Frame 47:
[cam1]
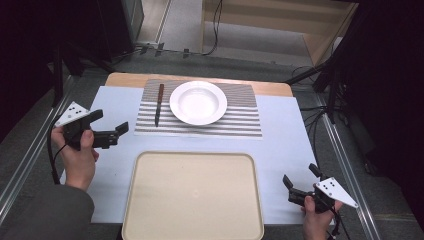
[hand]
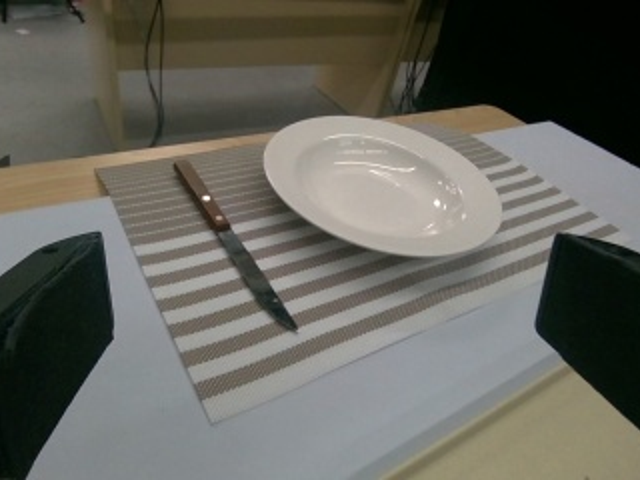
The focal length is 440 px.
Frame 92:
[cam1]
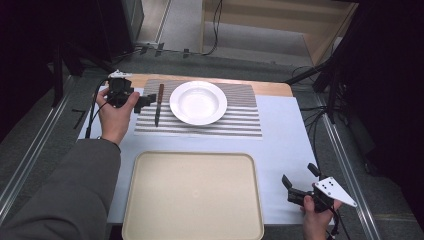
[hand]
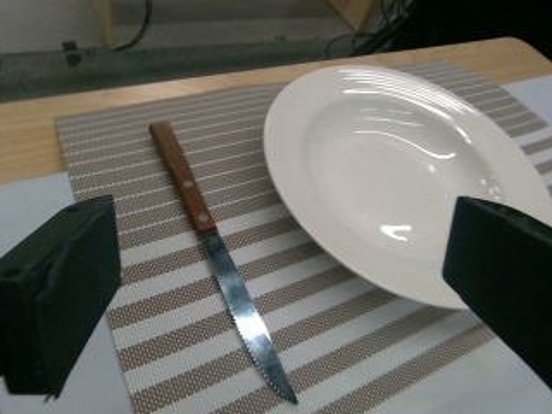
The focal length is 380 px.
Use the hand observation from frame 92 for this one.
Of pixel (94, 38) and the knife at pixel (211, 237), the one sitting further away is pixel (94, 38).
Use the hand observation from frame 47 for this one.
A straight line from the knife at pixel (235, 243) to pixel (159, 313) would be 8.5 cm long.
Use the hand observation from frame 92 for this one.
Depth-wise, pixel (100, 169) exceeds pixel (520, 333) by 16.7 cm.
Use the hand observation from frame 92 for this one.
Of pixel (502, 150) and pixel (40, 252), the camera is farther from pixel (502, 150).
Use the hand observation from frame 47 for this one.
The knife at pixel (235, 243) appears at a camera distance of 33.7 cm.
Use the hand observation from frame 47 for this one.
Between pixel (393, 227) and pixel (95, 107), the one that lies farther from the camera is pixel (95, 107).
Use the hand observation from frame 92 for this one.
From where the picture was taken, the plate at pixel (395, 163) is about 31.2 cm away.
